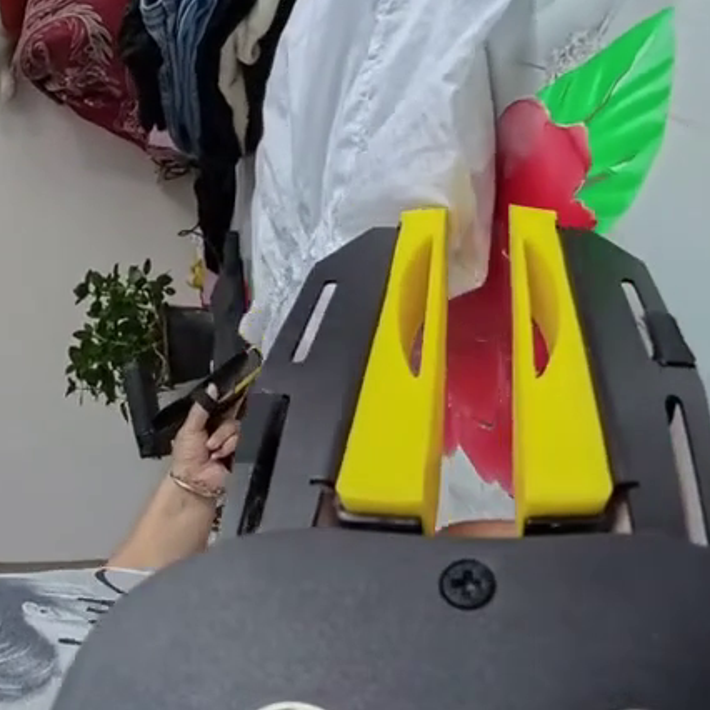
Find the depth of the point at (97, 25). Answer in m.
0.983 metres
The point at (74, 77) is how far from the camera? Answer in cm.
114.7 centimetres
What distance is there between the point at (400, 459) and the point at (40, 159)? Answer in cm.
187.8 centimetres
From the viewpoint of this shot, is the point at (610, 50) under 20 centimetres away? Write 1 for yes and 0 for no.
1
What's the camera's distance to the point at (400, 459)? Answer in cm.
7.0 centimetres
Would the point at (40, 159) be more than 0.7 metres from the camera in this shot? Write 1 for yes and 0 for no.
1
